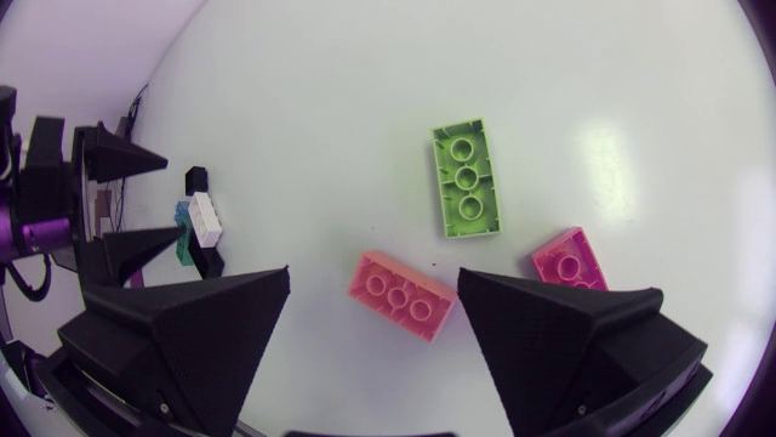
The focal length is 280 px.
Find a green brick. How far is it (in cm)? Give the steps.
Pixel: (462, 157)
Edges: (437, 182), (493, 175)
Span in pixels = √((493 − 437)² + (182 − 175)²) = 56 px
Real span ≈ 3.1 cm
Distance = focal length × real span ÷ span in pixels = 280 × 3.1 ÷ 56 = 15.5 cm
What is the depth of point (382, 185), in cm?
18.9
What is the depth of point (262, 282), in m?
0.08
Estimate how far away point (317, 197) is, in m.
0.22
